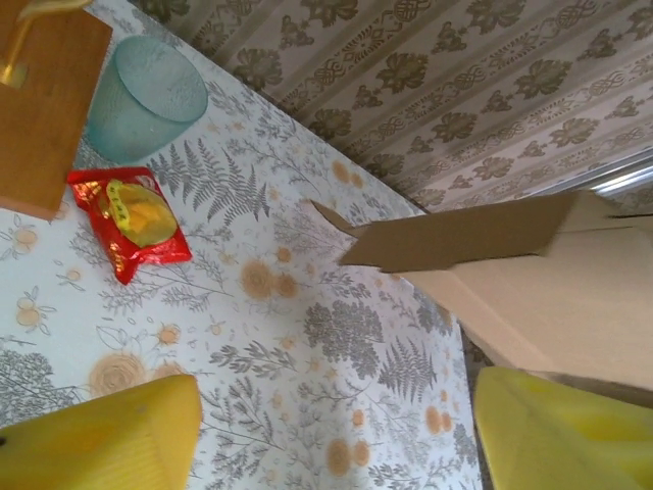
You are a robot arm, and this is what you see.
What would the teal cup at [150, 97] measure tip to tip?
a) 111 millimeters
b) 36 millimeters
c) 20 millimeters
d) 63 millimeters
a
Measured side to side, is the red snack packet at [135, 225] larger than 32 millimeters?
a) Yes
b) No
a
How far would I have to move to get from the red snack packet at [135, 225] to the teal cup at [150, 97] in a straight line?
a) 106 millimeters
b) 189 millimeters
a
